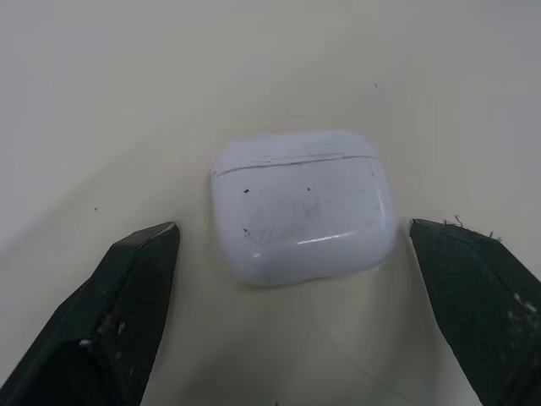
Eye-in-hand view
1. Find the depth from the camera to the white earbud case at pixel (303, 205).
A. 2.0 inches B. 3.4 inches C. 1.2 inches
B
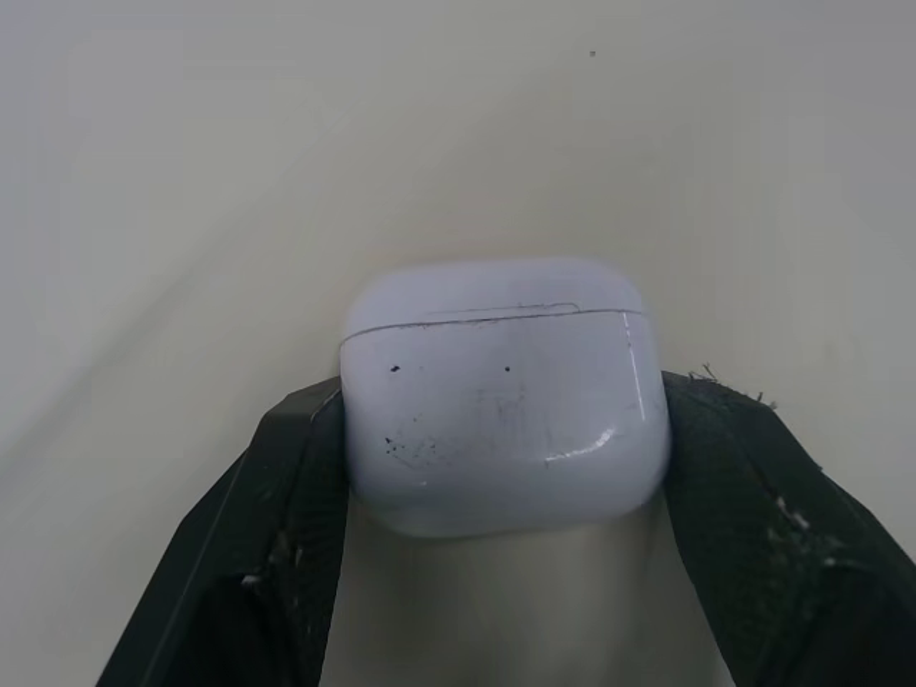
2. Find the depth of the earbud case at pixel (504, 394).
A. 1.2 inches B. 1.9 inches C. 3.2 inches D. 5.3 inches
C
